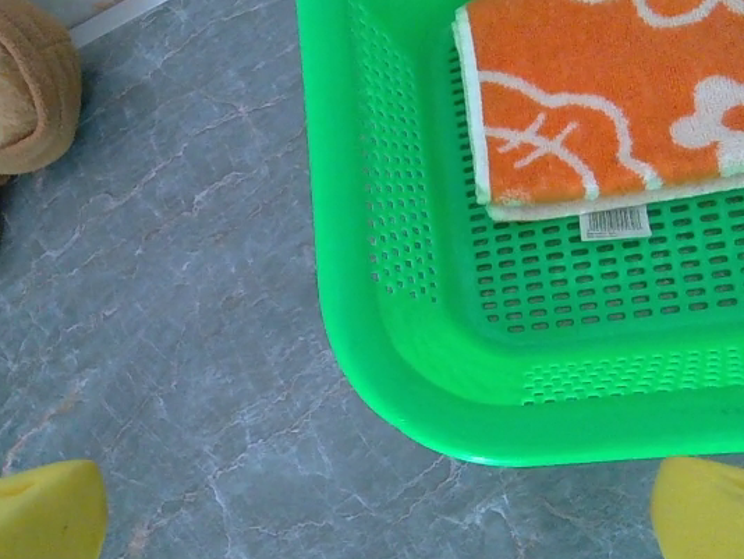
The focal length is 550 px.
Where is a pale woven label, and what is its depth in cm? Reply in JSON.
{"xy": [623, 222], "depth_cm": 25.3}
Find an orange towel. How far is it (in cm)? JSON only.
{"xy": [644, 75], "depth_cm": 24.9}
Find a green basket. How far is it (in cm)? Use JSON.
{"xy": [512, 343], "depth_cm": 26.6}
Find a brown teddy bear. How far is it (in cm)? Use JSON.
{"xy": [3, 88], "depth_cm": 31.5}
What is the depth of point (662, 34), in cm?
25.0
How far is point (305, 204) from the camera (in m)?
0.320
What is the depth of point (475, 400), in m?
0.190
